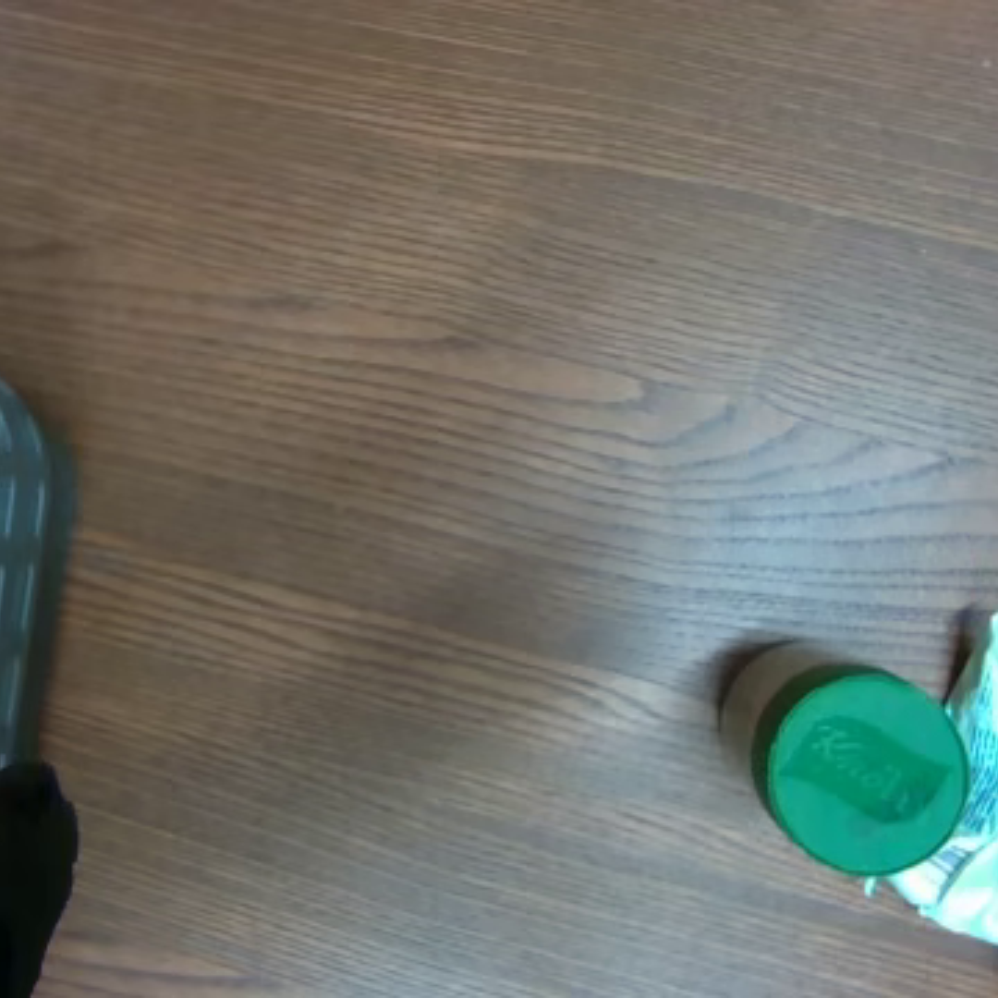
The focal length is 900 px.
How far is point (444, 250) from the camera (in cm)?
38.9
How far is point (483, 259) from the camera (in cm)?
38.8
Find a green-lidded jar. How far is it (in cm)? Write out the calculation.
Location: (844, 744)
Edge pixels: (778, 821), (913, 686)
Apparent span = √((913 − 778)² + (821 − 686)²) = 191 px
Real span ≈ 6.3 cm
Depth = focal length × real span ÷ apparent span = 900 × 6.3 ÷ 191 = 29.7 cm
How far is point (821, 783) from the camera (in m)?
0.292
